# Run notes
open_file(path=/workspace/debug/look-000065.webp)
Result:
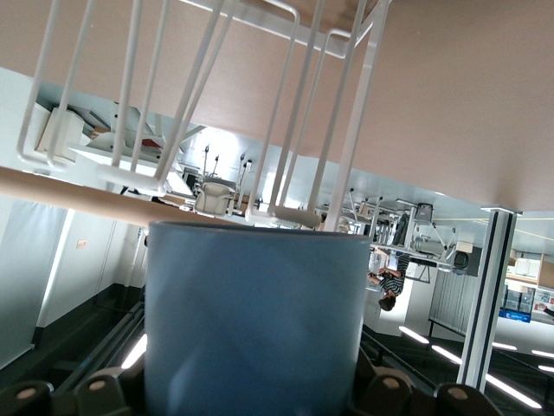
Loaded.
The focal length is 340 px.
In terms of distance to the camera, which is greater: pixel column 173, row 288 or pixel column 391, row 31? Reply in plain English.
Comparing pixel column 391, row 31 and pixel column 173, row 288, the more distant object is pixel column 391, row 31.
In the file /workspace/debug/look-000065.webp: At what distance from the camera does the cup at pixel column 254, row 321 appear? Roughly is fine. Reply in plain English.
The distance between the lens and the cup at pixel column 254, row 321 is 9 cm.
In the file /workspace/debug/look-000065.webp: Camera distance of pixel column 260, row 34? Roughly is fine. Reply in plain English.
Pixel column 260, row 34 has a depth from the camera of 28 cm.
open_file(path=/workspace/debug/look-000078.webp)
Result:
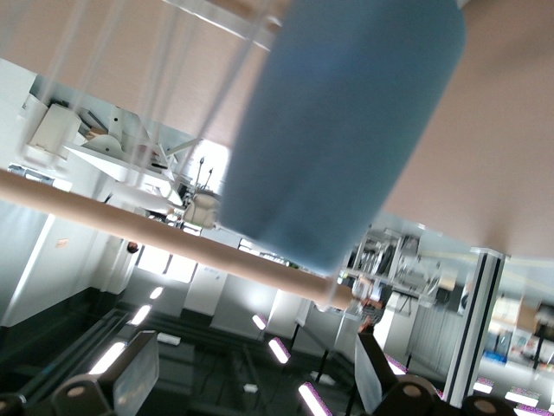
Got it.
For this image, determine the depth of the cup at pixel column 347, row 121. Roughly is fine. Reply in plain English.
The cup at pixel column 347, row 121 sits 12 cm from the camera.
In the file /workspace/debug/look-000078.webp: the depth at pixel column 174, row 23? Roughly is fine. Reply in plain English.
The range from the camera to pixel column 174, row 23 is 27 cm.
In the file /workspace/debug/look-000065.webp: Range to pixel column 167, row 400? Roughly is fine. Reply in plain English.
The range from the camera to pixel column 167, row 400 is 10 cm.
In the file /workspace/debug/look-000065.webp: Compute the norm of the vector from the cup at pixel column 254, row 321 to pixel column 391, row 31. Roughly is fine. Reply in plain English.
Pixel column 391, row 31 lies at a distance from the cup at pixel column 254, row 321 of about 23 cm.
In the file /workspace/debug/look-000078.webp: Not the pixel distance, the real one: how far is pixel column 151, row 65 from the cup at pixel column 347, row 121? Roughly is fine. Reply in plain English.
Between pixel column 151, row 65 and the cup at pixel column 347, row 121, the distance is 32 cm.
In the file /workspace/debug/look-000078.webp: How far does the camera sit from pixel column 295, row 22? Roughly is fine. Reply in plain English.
Pixel column 295, row 22 has a depth from the camera of 12 cm.
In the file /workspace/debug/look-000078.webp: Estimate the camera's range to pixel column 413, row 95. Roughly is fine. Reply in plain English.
Pixel column 413, row 95 appears at a camera distance of 12 cm.
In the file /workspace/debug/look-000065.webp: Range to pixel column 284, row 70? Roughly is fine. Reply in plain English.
The distance between the camera and pixel column 284, row 70 comes out to 31 cm.
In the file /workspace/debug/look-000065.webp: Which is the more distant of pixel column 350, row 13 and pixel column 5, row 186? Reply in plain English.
Looking at pixel column 350, row 13 and pixel column 5, row 186, the one further back is pixel column 350, row 13.
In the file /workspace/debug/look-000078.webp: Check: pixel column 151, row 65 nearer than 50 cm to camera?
Yes.
